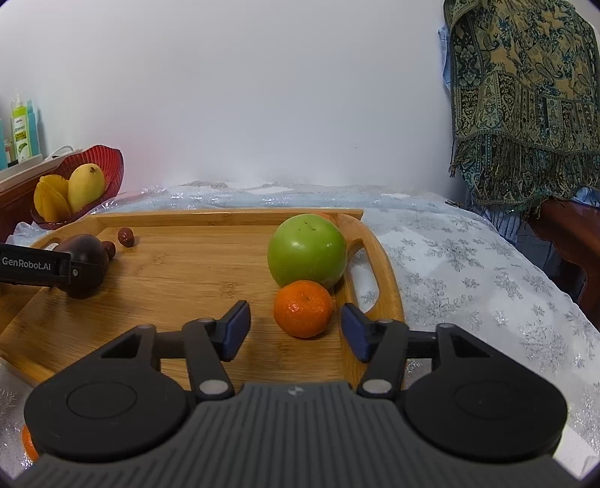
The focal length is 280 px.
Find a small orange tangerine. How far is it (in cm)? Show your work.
Position in the image: (303, 308)
Edge pixels: (273, 309), (334, 309)
Apparent size = 334 − 273 = 61 px
True size ≈ 3.7 cm
Depth = focal length × true size / apparent size = 280 × 3.7 / 61 = 17.0 cm
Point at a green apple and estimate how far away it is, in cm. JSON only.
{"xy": [306, 249], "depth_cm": 18.2}
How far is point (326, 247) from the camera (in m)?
0.18
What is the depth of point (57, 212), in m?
0.34
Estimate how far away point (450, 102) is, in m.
0.53
